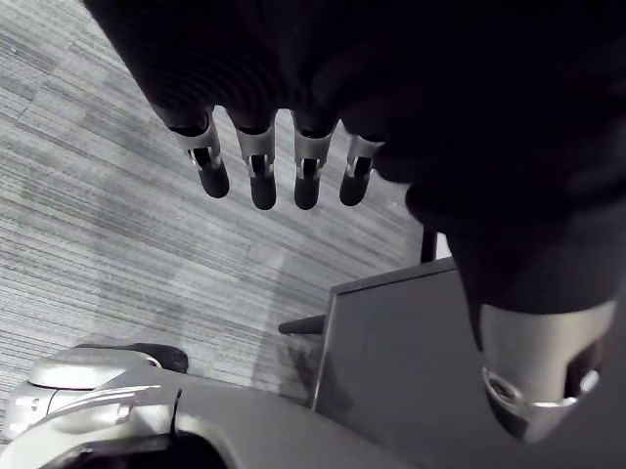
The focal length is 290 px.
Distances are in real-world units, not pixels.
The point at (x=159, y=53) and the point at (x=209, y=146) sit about 0.07 meters from each other.
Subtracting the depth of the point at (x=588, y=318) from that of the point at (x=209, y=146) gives 0.07 meters.
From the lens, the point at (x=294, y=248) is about 0.73 meters away.
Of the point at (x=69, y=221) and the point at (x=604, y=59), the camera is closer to the point at (x=604, y=59).
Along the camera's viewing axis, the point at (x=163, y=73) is 0.07 meters out.
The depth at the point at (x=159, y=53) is 0.07 meters.
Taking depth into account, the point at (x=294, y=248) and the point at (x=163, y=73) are 0.66 meters apart.
